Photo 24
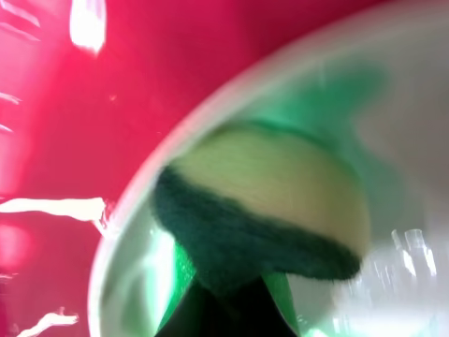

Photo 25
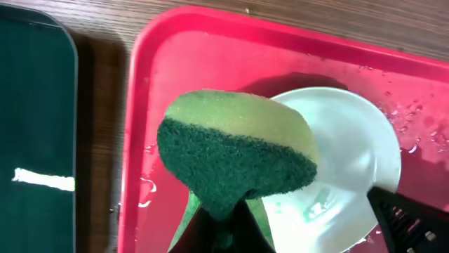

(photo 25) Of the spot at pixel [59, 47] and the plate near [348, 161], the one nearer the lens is the spot at pixel [59, 47].
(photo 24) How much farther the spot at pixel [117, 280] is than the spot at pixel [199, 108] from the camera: 2.3 cm.
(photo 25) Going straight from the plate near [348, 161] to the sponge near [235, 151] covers 19.6 cm.
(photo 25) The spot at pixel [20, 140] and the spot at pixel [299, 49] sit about 25.2 cm from each other.
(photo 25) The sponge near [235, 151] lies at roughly 7.0 cm from the camera.
